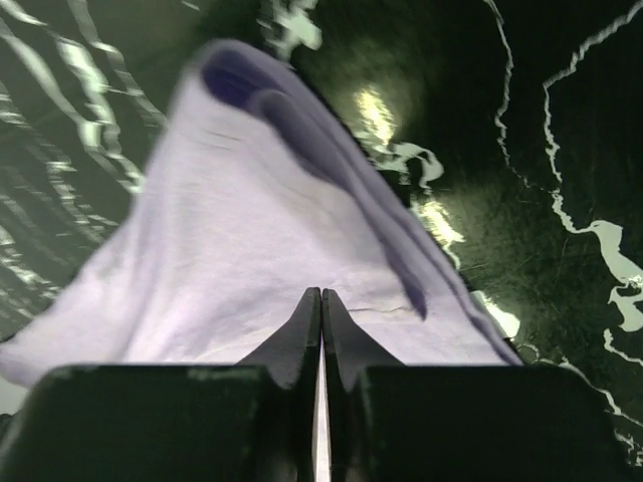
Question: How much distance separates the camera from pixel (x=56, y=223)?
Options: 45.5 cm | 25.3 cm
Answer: 25.3 cm

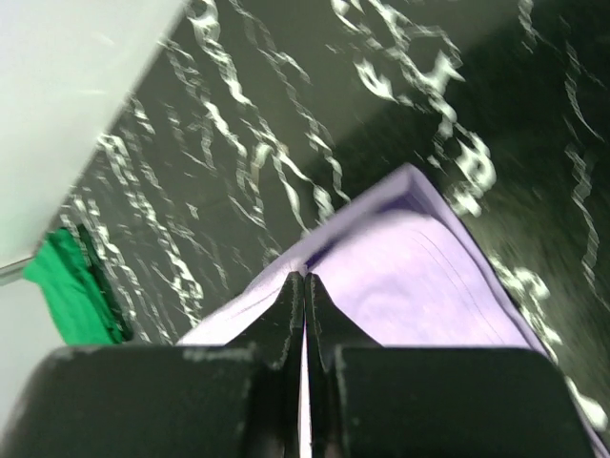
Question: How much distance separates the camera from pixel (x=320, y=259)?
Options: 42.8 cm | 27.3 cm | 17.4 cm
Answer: 27.3 cm

